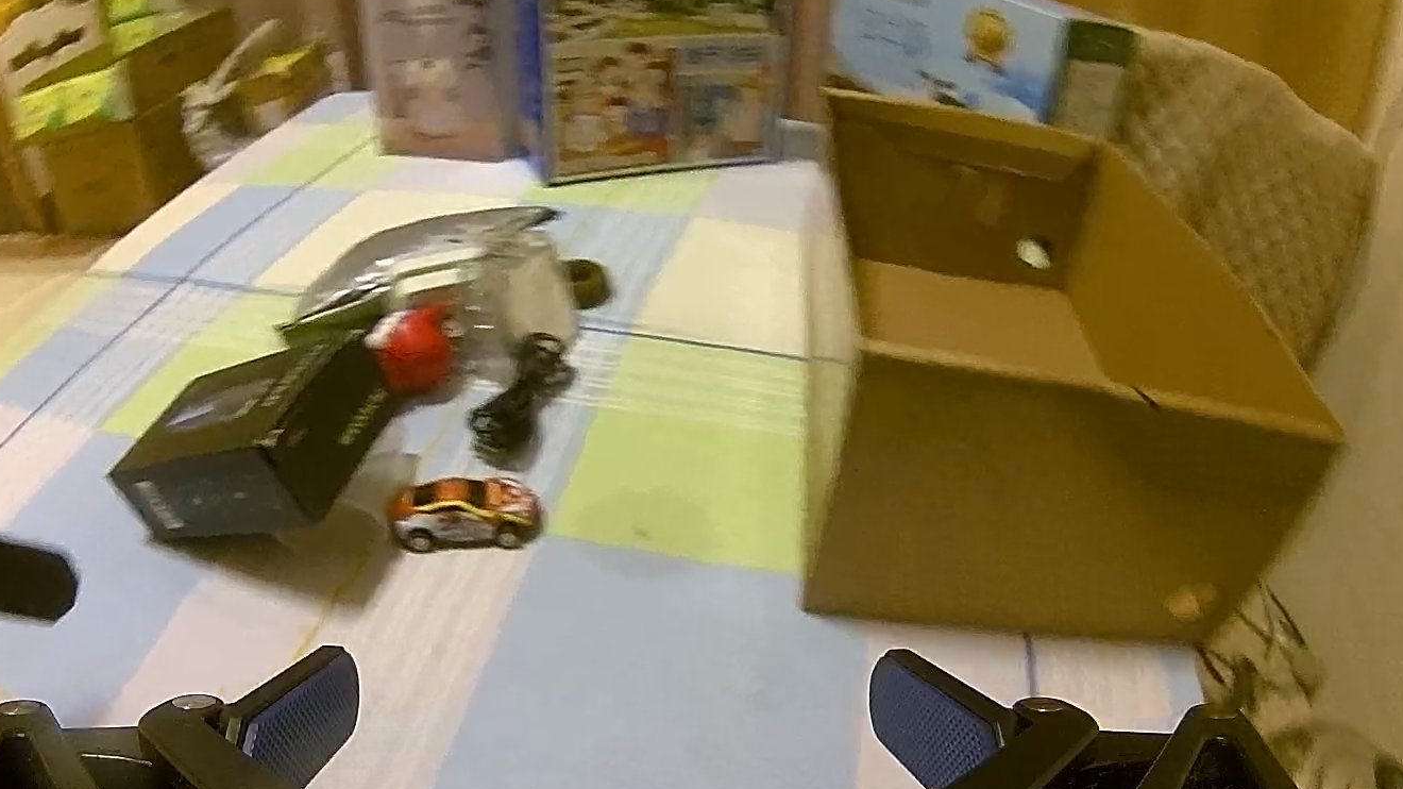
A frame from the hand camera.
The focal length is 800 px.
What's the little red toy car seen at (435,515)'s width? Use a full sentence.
The estimated width of the little red toy car seen at (435,515) is 3.0 centimeters.
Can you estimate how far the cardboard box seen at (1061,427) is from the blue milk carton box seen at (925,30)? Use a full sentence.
The blue milk carton box seen at (925,30) and the cardboard box seen at (1061,427) sit about 53.2 centimeters from each other.
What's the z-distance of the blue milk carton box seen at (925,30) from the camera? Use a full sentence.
From where the picture was taken, the blue milk carton box seen at (925,30) is about 59.7 centimeters away.
